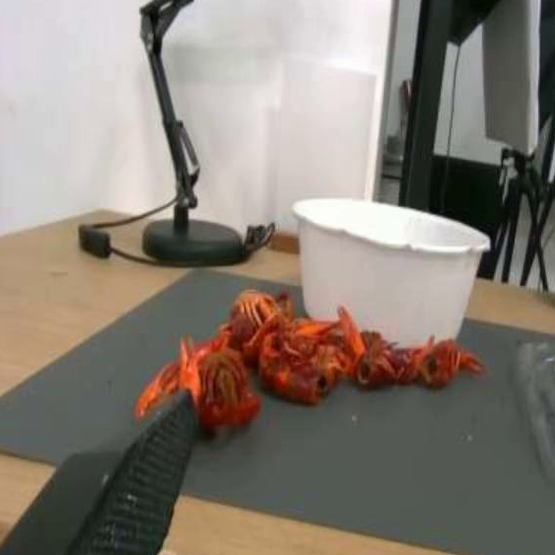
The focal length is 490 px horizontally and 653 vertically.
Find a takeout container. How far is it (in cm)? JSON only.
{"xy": [399, 265], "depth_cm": 45.7}
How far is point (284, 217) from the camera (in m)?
0.806
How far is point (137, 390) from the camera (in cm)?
36.9
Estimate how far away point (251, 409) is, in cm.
33.2
